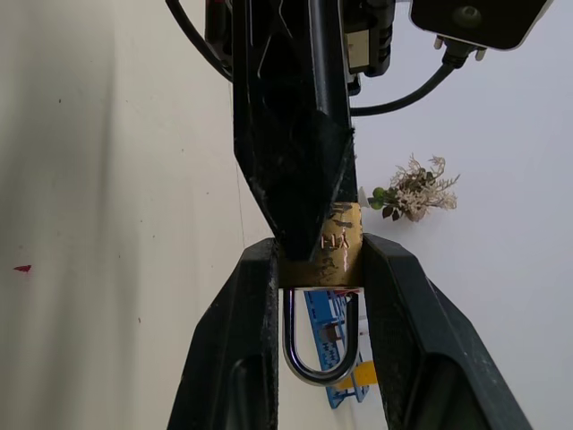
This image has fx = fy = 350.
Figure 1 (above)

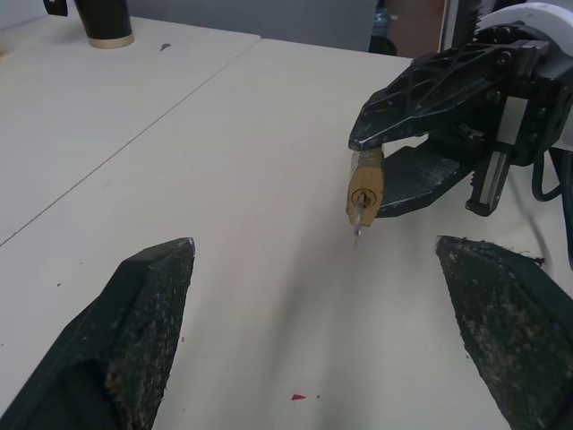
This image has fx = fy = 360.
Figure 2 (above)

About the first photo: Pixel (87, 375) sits 15.0cm from the camera.
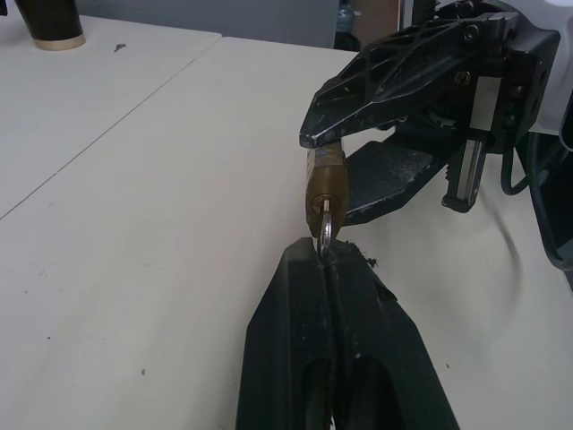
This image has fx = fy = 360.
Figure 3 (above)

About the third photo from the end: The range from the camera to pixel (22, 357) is 12.4cm.
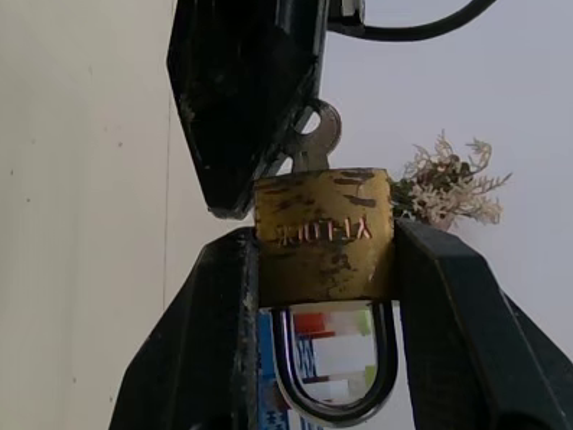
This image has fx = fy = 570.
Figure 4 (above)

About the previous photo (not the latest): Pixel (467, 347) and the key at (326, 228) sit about 14.6cm from each other.
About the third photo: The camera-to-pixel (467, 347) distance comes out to 18.8cm.
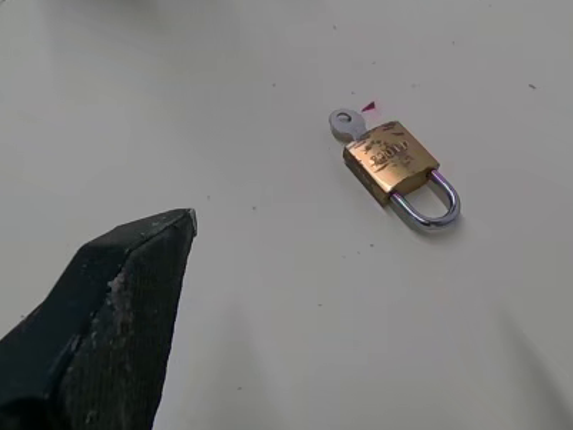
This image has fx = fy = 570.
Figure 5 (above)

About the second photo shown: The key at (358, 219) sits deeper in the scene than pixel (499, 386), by 4.0cm.
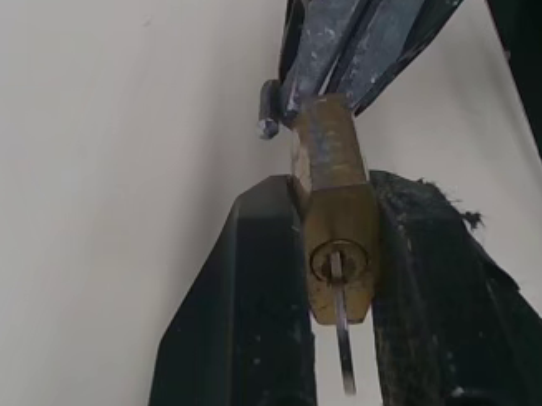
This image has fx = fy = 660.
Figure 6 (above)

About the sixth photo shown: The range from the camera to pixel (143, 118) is 28.4cm.
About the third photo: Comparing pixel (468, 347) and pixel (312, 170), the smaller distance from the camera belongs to pixel (312, 170).
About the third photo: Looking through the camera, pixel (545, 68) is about 12.0cm away.
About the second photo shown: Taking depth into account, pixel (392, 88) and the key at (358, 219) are 5.2cm apart.
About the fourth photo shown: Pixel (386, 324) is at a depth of 9.9cm.
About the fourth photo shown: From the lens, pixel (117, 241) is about 30.8cm away.
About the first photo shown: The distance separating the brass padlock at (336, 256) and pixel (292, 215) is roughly 1.9cm.
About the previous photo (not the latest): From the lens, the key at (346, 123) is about 19.4cm away.
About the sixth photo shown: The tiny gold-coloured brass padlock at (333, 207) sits 8.7cm from the camera.
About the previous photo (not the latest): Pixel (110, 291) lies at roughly 7.0cm from the camera.
